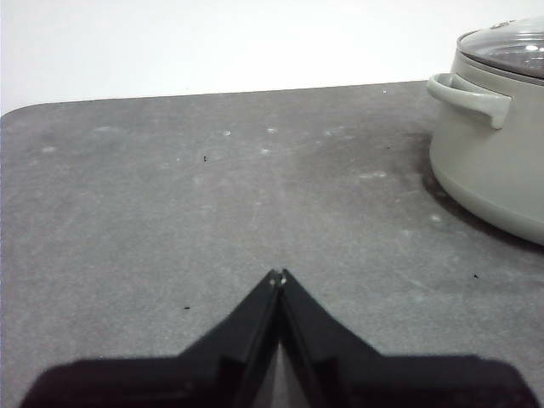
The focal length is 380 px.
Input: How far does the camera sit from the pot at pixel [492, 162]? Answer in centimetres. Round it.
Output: Close to 30 centimetres.
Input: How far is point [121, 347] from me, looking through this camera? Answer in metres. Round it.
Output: Close to 0.25 metres.
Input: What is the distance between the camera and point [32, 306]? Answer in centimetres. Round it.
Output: Around 28 centimetres.
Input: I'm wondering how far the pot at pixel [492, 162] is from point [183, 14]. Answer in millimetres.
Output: About 552 millimetres apart.
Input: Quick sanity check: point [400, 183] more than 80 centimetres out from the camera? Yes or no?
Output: No
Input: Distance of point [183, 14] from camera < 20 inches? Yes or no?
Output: No
